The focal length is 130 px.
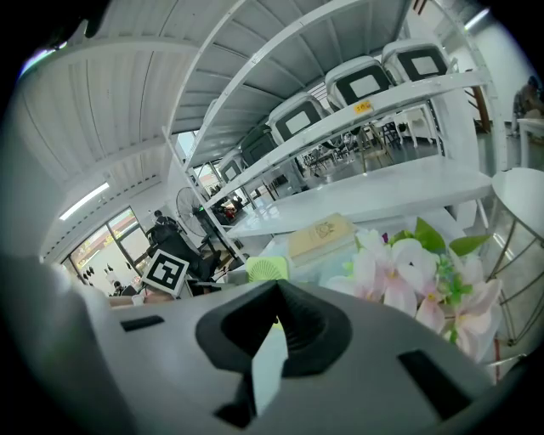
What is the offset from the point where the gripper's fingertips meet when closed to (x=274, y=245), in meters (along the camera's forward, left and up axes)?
(1.506, 0.036, -0.328)

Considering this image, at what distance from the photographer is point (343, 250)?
1.148ft

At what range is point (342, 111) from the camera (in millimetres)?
339

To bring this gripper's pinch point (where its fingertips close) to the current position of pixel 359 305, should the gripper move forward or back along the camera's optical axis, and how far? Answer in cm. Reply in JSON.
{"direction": "back", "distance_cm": 5.2}

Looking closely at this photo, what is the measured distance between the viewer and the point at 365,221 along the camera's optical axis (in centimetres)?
50.3

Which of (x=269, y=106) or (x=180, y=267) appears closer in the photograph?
(x=180, y=267)

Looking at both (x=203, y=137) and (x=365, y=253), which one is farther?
(x=203, y=137)

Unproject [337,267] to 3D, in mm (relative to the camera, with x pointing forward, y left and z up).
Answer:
(312, -159, -139)

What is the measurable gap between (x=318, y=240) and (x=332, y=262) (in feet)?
0.268

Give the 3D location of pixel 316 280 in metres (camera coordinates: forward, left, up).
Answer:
(0.311, -0.104, -0.174)

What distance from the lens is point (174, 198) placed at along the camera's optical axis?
315.7 centimetres

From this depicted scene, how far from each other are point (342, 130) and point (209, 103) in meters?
1.214

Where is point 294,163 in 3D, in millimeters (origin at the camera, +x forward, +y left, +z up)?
(2561, -355, 1085)

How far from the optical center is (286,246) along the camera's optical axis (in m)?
0.526

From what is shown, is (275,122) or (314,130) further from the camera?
(275,122)

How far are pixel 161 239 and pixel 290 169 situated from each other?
7.788 feet

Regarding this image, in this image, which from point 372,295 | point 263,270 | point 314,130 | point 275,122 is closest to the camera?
point 372,295

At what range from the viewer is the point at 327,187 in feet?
3.365

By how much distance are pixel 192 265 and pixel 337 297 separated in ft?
5.004

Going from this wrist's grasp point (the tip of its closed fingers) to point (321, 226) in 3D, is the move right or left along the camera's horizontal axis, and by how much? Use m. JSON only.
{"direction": "right", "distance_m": 0.166}

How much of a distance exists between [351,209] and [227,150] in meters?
1.402

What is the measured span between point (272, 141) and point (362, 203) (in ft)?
2.081

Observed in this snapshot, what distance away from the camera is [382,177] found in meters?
0.678

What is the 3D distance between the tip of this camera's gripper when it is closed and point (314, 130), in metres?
0.507

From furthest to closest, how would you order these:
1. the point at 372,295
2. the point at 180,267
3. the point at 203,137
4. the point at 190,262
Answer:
the point at 190,262, the point at 203,137, the point at 180,267, the point at 372,295

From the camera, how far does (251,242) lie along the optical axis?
2368 millimetres

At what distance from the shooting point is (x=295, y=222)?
0.737m
